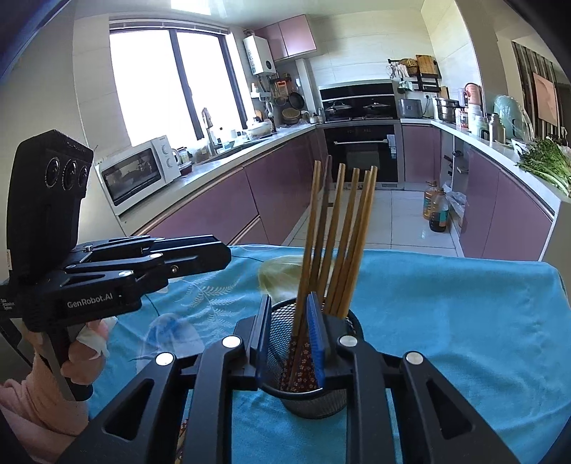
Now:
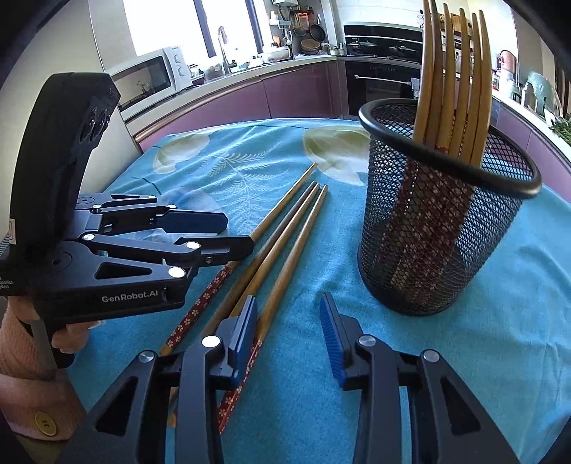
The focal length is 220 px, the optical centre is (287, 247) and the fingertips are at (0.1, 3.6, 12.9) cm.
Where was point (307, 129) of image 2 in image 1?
[262, 262]
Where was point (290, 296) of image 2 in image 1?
[238, 403]
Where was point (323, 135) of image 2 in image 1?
[272, 271]
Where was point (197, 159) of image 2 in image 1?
[183, 285]
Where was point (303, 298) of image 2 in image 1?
[245, 405]
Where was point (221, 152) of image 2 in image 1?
[200, 282]
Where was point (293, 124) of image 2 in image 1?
[253, 255]
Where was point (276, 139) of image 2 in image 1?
[239, 273]
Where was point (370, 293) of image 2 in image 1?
[282, 404]
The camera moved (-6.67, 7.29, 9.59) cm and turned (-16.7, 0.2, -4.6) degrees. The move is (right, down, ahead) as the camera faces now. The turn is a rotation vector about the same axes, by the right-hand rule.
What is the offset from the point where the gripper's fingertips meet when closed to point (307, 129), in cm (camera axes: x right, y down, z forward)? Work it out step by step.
Same point in image 1: (262, 262)
Lens distortion: too large to triangulate
Depth ≈ 26.1 cm
Right of the camera ≈ 2.7 cm
Down from the camera ≈ -15.6 cm
From the fingertips = (right, down, depth) − fingertips = (2.7, -15.6, 26.1) − (0.1, 3.6, 12.9) = (2.6, -19.2, 13.2) cm
Would the fingertips close on that exact spot? no
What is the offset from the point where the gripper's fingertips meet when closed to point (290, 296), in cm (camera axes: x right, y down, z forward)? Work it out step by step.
Same point in image 1: (238, 403)
Lens distortion: too large to triangulate
Depth ≈ 13.3 cm
Right of the camera = (x − centre x) × depth / focal length = (290 − 287) × 13.3 / 220 = 0.2 cm
Down from the camera = (y − centre y) × depth / focal length = (296 − 247) × 13.3 / 220 = 3.0 cm
From the fingertips = (right, down, depth) − fingertips = (0.2, 3.0, 13.3) − (0.1, 3.6, 12.9) = (0.1, -0.6, 0.4) cm
Would the fingertips close on that exact spot? maybe
